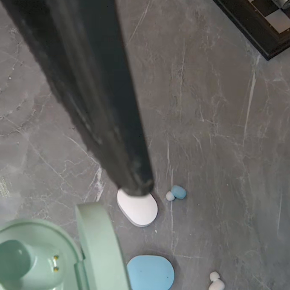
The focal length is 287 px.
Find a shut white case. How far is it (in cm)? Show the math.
Location: (138, 208)
Opposite edges: (119, 206), (158, 212)
Apparent span = sqrt((158 - 119)^2 + (212 - 206)^2) = 39 px
Real span: about 5.0 cm
Depth = focal length * real span / apparent span = 287 * 5.0 / 39 = 36.8 cm
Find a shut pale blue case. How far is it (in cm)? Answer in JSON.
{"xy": [151, 275], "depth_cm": 34.2}
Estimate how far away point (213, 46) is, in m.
0.49
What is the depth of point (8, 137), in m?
0.41
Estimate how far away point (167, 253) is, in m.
0.38
